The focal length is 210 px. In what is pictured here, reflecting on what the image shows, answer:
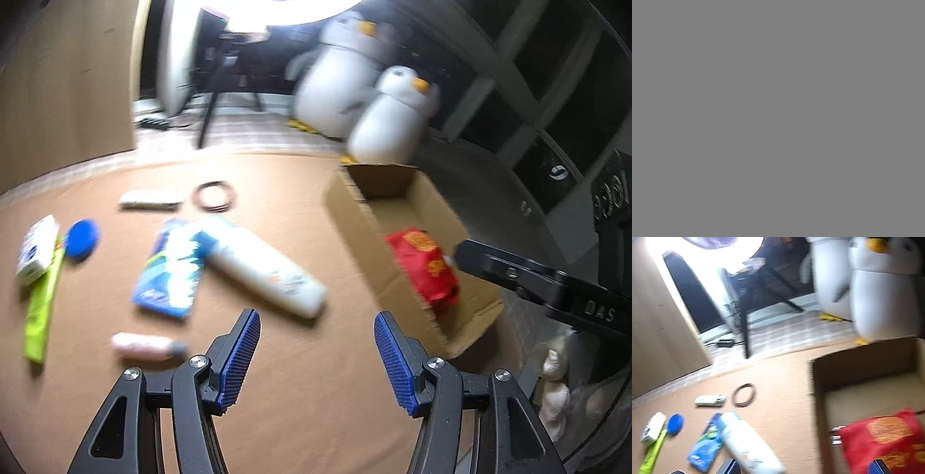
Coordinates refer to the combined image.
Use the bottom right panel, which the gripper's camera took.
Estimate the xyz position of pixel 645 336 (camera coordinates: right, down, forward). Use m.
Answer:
(-0.376, -0.079, 0.501)

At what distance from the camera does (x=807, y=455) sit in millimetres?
249

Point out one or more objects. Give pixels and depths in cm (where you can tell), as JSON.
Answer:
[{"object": "wooden panel", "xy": [636, 337], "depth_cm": 50.4}, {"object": "red packet", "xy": [889, 453], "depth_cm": 16.2}, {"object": "blue packet", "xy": [706, 446], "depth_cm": 32.1}, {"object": "open cardboard box", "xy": [823, 443]}, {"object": "white bottle", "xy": [752, 450], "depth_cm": 26.0}]

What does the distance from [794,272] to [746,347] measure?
0.807 feet

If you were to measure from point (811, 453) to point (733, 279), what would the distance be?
39.1 cm

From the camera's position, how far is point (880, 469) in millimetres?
85

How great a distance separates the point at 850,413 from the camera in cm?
26.7

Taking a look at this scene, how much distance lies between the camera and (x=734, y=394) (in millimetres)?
399

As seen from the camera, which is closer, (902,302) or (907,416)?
(907,416)

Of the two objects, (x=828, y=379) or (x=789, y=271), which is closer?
(x=828, y=379)

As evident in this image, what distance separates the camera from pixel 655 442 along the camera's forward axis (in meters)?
0.38

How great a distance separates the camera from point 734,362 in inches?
19.30

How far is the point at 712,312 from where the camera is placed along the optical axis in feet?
2.01

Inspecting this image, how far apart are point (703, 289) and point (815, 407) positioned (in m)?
0.44

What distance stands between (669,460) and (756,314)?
44.5cm

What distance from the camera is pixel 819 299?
0.46m

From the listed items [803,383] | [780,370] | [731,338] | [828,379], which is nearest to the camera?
[828,379]

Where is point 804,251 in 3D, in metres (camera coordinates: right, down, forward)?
(0.055, -0.273, 0.480)
